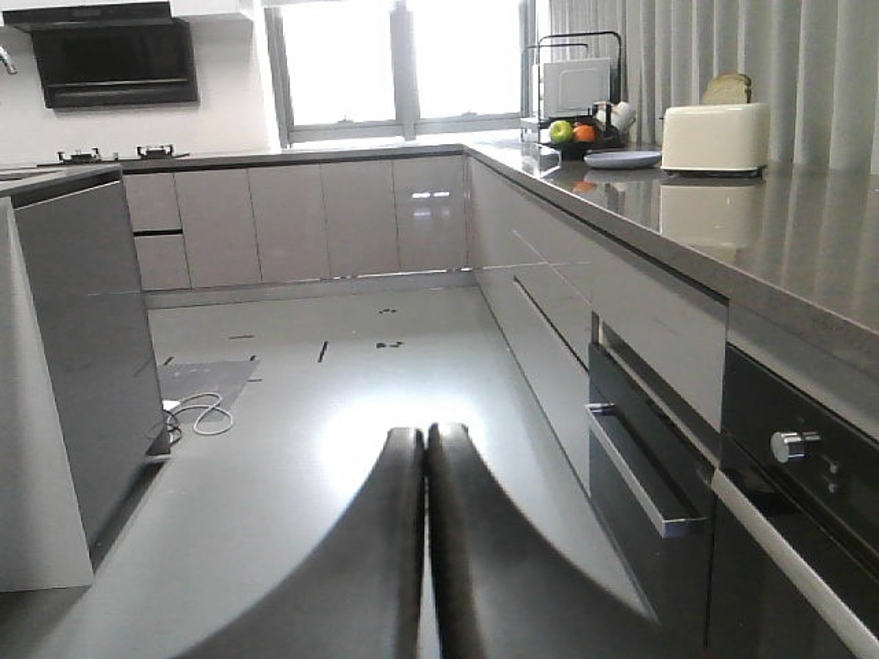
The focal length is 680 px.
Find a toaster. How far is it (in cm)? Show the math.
Location: (713, 136)
Edge pixels: (662, 137), (767, 137)
Apparent size = 767 - 662 = 105 px
Real size ~ 22.6 cm
Distance = focal length * real size / apparent size = 680 * 22.6 / 105 = 146.4 cm
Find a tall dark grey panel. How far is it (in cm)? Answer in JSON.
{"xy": [83, 356], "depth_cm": 164.5}
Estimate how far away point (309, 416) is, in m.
2.369
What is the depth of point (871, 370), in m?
0.582
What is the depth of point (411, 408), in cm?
237.7
